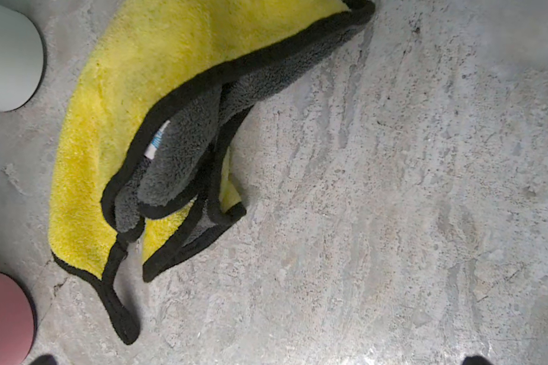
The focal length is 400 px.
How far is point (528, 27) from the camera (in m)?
0.203
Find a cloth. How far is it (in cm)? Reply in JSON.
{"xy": [221, 29], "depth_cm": 17.9}
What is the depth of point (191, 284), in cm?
24.9
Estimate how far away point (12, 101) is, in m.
0.264
